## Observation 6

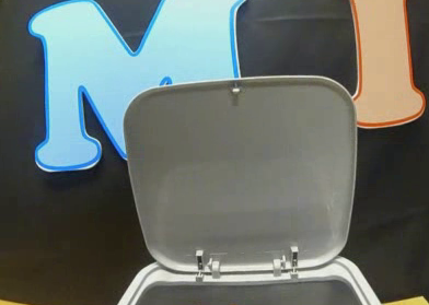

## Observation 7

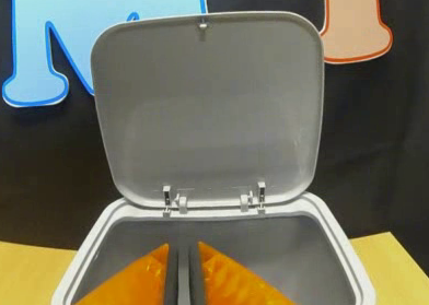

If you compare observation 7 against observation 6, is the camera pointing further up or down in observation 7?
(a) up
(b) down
b
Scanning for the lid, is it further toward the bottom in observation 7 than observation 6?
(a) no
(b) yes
a
